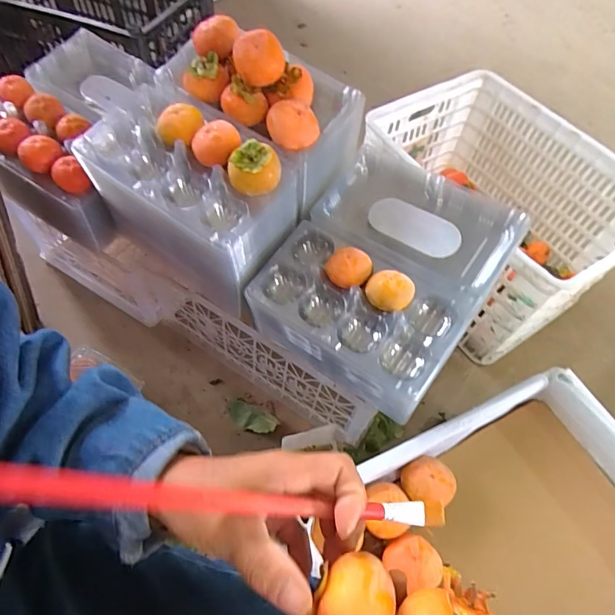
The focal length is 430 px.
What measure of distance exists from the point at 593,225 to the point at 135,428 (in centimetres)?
92.1

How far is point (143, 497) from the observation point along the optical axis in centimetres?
20.5

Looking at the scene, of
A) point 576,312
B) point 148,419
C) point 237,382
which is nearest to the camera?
point 148,419

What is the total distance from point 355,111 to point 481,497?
528 mm

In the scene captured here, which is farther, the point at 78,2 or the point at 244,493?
the point at 78,2

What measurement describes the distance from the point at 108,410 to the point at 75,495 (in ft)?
0.316

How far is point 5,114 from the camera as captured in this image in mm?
649

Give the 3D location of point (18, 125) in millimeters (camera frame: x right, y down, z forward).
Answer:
(-420, -263, 629)

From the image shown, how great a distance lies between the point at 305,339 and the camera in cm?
55.8

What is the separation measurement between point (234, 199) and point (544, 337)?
0.710 metres

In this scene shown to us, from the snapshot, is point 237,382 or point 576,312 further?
point 576,312

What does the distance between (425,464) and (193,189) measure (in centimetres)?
44.2

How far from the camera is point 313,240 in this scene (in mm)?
603

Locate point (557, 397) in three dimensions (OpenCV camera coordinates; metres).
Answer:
(0.326, 0.118, 0.569)

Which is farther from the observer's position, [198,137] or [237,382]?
[237,382]

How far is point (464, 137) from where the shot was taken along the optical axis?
3.301 feet

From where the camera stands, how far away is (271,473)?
0.818 ft

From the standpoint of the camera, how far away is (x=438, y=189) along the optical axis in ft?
1.996

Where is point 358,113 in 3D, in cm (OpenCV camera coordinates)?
(6.7, -25.4, 58.2)

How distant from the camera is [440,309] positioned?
550mm

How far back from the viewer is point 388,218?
617 millimetres

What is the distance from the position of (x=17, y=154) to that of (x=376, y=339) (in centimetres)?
56.4

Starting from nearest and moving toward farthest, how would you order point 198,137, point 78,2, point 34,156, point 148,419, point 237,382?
point 148,419, point 198,137, point 34,156, point 237,382, point 78,2
